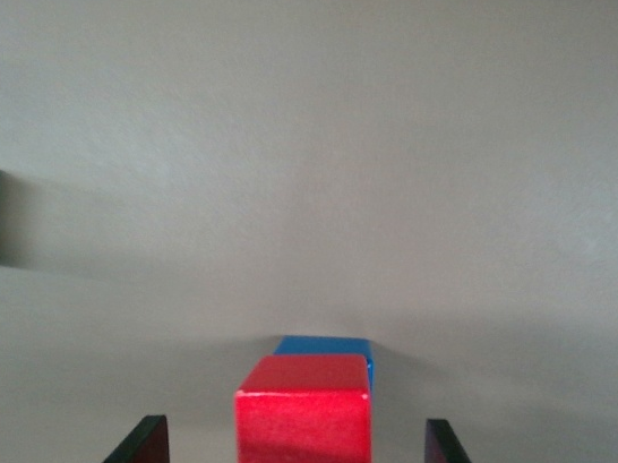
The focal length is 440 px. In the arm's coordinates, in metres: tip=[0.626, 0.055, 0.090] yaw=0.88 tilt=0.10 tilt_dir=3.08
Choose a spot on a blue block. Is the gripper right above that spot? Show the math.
Blue block: at (293, 344)
Going straight down, the gripper lands at: (301, 429)
Error right in the image ≈ -0.013 m
Error up in the image ≈ 0.017 m
Image right, in the arm's axes = (cos(yaw), sin(yaw)) = (cos(0.88), sin(0.88)) = (0.637, 0.771)
Image up, in the arm's axes = (-sin(yaw), cos(yaw)) = (-0.771, 0.637)
Move = error right × image right + error up × image up = -0.013 × (0.637, 0.771) + 0.017 × (-0.771, 0.637) = (-0.021, 0.001) m
Goal = tip + move = (0.626, 0.055) + (-0.021, 0.001) = (0.605, 0.056) m
Distance to move = √((-0.021)² + 0.001²) = 0.021 m
Lined up (within 0.02 m)? 0.021 ≥ 0.02, so no
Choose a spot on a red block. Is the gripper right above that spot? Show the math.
Red block: at (300, 404)
Going straight down, the gripper lands at: (301, 429)
Error right in the image ≈ 0.000 m
Error up in the image ≈ 0.012 m
Image right, in the arm's axes = (cos(yaw), sin(yaw)) = (cos(0.88), sin(0.88)) = (0.637, 0.771)
Image up, in the arm's axes = (-sin(yaw), cos(yaw)) = (-0.771, 0.637)
Move = error right × image right + error up × image up = 0.000 × (0.637, 0.771) + 0.012 × (-0.771, 0.637) = (-0.009, 0.008) m
Goal = tip + move = (0.626, 0.055) + (-0.009, 0.008) = (0.617, 0.063) m
Distance to move = √((-0.009)² + 0.008²) = 0.012 m
Lined up (within 0.02 m)? 0.012 < 0.02, so yes
